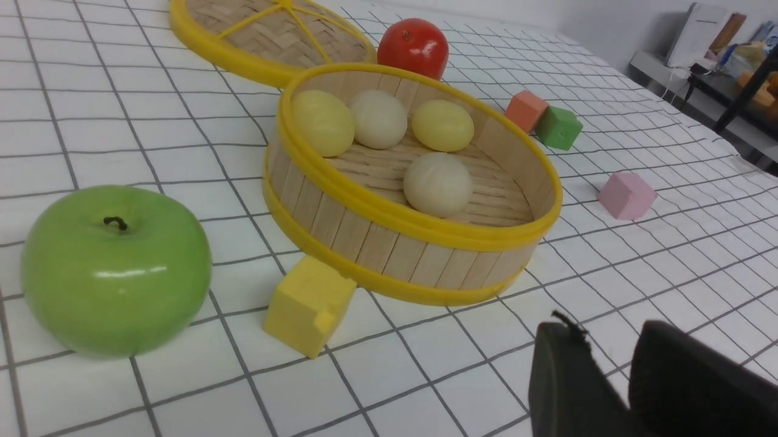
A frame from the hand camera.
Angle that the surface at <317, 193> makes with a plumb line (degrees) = 1°
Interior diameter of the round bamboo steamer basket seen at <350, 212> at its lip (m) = 0.208 m
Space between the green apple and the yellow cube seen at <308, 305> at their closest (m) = 0.036 m
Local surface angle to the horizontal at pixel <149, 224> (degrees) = 4°
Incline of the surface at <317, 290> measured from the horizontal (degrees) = 1°
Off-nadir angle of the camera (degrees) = 55°
